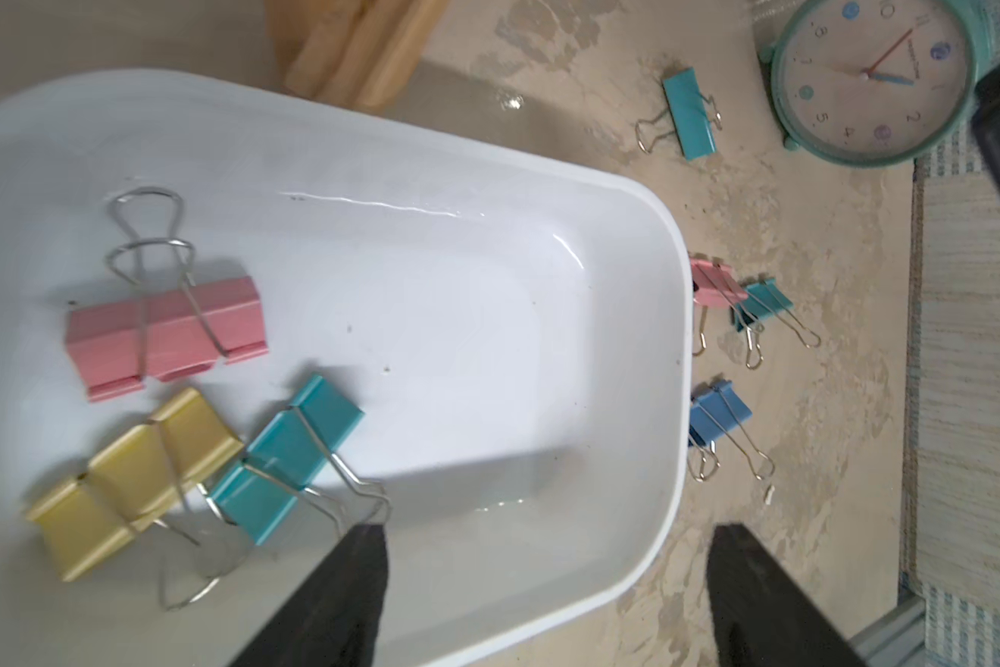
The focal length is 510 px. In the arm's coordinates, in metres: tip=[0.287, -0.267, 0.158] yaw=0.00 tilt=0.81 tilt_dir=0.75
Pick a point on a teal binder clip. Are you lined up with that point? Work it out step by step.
Teal binder clip: at (287, 457)
Spot straight below the gripper: (355, 417)
Gap right in the image ≈ -0.022 m
Gap up in the image ≈ -0.010 m
Image right, in the arm's axes = (cos(yaw), sin(yaw)) = (cos(0.00), sin(0.00)) = (1.000, 0.000)
Image up, in the arm's axes = (-sin(yaw), cos(yaw)) = (0.000, 1.000)
Move = gap right × image right + gap up × image up = -0.022 × (1.000, 0.000) + (-0.010) × (0.000, 1.000) = (-0.022, -0.010) m
Goal = tip + move = (0.287, -0.267) + (-0.022, -0.010) = (0.265, -0.277) m
Distance to move = √((-0.022)² + (-0.010)²) = 0.024 m
Lined up (within 0.02 m)? 0.024 ≥ 0.02, so no
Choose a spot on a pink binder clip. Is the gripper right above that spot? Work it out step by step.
Pink binder clip: at (165, 329)
Spot straight below the gripper: (355, 417)
Gap right in the image ≈ -0.058 m
Gap up in the image ≈ 0.034 m
Image right, in the arm's axes = (cos(yaw), sin(yaw)) = (cos(0.00), sin(0.00)) = (1.000, 0.000)
Image up, in the arm's axes = (-sin(yaw), cos(yaw)) = (0.000, 1.000)
Move = gap right × image right + gap up × image up = -0.058 × (1.000, 0.000) + 0.034 × (0.000, 1.000) = (-0.058, 0.034) m
Goal = tip + move = (0.287, -0.267) + (-0.058, 0.034) = (0.229, -0.233) m
Distance to move = √((-0.058)² + 0.034²) = 0.067 m
Lined up (within 0.02 m)? 0.067 ≥ 0.02, so no
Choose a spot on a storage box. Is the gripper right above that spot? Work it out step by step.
Storage box: at (448, 258)
Spot straight below the gripper: (355, 417)
Gap right in the image ≈ 0.043 m
Gap up in the image ≈ 0.058 m
Image right, in the arm's axes = (cos(yaw), sin(yaw)) = (cos(0.00), sin(0.00)) = (1.000, 0.000)
Image up, in the arm's axes = (-sin(yaw), cos(yaw)) = (0.000, 1.000)
Move = gap right × image right + gap up × image up = 0.043 × (1.000, 0.000) + 0.058 × (0.000, 1.000) = (0.043, 0.058) m
Goal = tip + move = (0.287, -0.267) + (0.043, 0.058) = (0.330, -0.209) m
Distance to move = √(0.043² + 0.058²) = 0.072 m
Lined up (within 0.02 m)? 0.072 ≥ 0.02, so no
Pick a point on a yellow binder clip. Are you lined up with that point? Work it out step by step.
Yellow binder clip: at (129, 484)
Spot straight below the gripper: (355, 417)
Gap right in the image ≈ -0.066 m
Gap up in the image ≈ -0.010 m
Image right, in the arm's axes = (cos(yaw), sin(yaw)) = (cos(0.00), sin(0.00)) = (1.000, 0.000)
Image up, in the arm's axes = (-sin(yaw), cos(yaw)) = (0.000, 1.000)
Move = gap right × image right + gap up × image up = -0.066 × (1.000, 0.000) + (-0.010) × (0.000, 1.000) = (-0.066, -0.010) m
Goal = tip + move = (0.287, -0.267) + (-0.066, -0.010) = (0.221, -0.277) m
Distance to move = √((-0.066)² + (-0.010)²) = 0.067 m
Lined up (within 0.02 m)? 0.067 ≥ 0.02, so no
